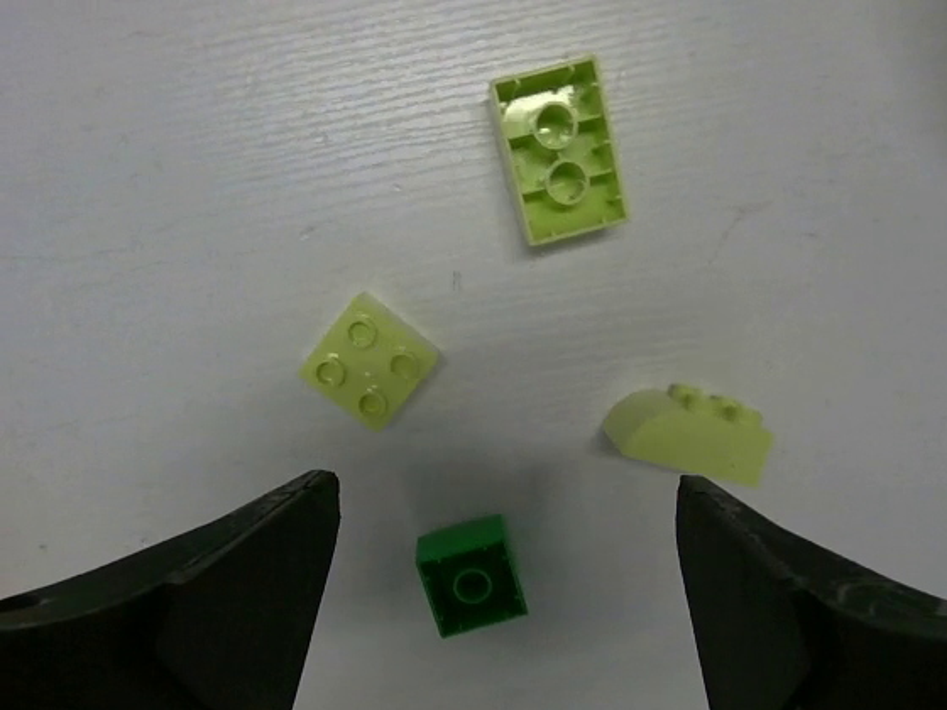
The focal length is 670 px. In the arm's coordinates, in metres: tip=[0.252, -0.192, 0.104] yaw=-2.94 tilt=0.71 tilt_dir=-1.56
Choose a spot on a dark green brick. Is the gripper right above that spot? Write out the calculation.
Dark green brick: pixel (469, 575)
Spot straight below the gripper: (474, 412)
Offset right in the picture ~ -0.004 m
Offset up in the picture ~ -0.055 m
Picture right, in the arm's axes = (cos(yaw), sin(yaw)) = (cos(-2.94), sin(-2.94)) = (-0.980, -0.200)
Picture up, in the arm's axes = (-sin(yaw), cos(yaw)) = (0.200, -0.980)
Move = offset right * picture right + offset up * picture up = -0.004 * (-0.980, -0.200) + (-0.055) * (0.200, -0.980) = (-0.007, 0.055) m
Target = tip + move = (0.252, -0.192) + (-0.007, 0.055) = (0.245, -0.137) m
Length of the move = sqrt((-0.007)**2 + 0.055**2) = 0.055 m
Lined up (within 0.02 m)? 0.055 >= 0.02, so no
